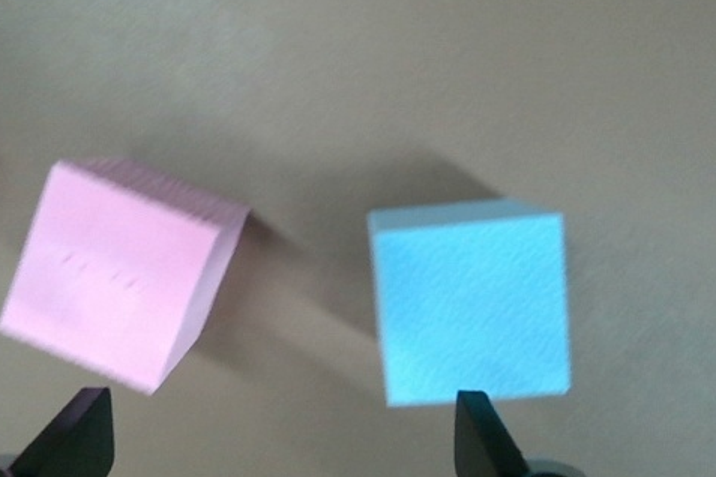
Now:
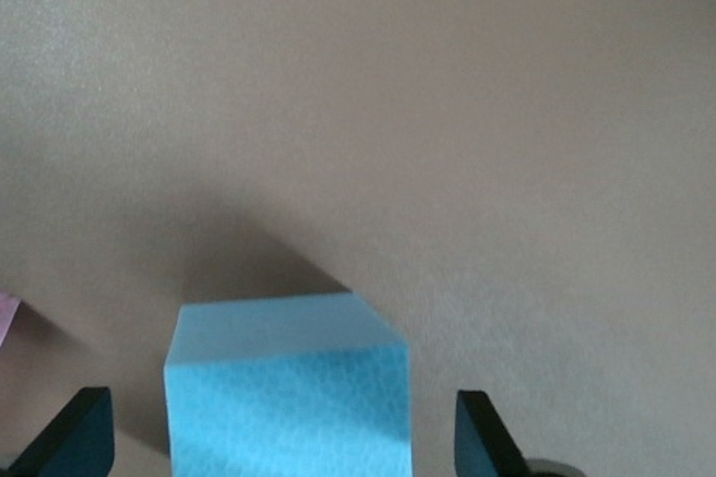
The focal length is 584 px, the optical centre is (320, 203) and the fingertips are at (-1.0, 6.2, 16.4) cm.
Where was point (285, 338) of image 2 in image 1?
[459, 221]
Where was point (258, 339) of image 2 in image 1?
[438, 222]
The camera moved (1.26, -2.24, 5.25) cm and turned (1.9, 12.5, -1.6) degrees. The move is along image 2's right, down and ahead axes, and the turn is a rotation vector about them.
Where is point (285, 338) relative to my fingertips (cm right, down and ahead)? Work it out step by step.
In image 1: (459, 221)
Lens distortion: small
With the camera's turn undone = (459, 221) rotated by (-1.9, -12.5, 1.6) degrees = (328, 242)
Shift in y = 242 - 338 = -96 px
Pixels from centre = 242 - 203 = 39 px
Depth = (focal length * move down - pixels from centre * move ahead) / shift = (584 * (-2.24) - 39 * 5.25) / (-96) = (-1308.16 - 204.75) / (-96) = -1512.91 / (-96) = 15.8 cm
Right of the camera = (x - centre x) * depth / focal length = (285 - 320) * 15.8 / 584 = -0.9 cm
Down from the camera = (y - centre y) * depth / focal length = (338 - 203) * 15.8 / 584 = 3.7 cm
From the fingertips = (right, down, depth) - fingertips = (-0.9, 3.7, 15.8) - (-1.0, 6.2, 16.4) = (0.1, -2.5, -0.6) cm
Between the fingers? no
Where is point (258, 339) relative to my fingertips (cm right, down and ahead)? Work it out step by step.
In image 1: (438, 222)
Lens distortion: small
With the camera's turn undone = (438, 222) rotated by (-1.9, -12.5, 1.6) degrees = (308, 242)
Shift in y = 242 - 339 = -97 px
Pixels from centre = 242 - 203 = 39 px
Depth = (focal length * move down - pixels from centre * move ahead) / shift = (584 * (-2.24) - 39 * 5.25) / (-97) = (-1308.16 - 204.75) / (-97) = -1512.91 / (-97) = 15.6 cm
Right of the camera = (x - centre x) * depth / focal length = (258 - 320) * 15.6 / 584 = -1.7 cm
Down from the camera = (y - centre y) * depth / focal length = (339 - 203) * 15.6 / 584 = 3.6 cm
From the fingertips = (right, down, depth) - fingertips = (-1.7, 3.6, 15.6) - (-1.0, 6.2, 16.4) = (-0.7, -2.6, -0.8) cm
Between the fingers? no
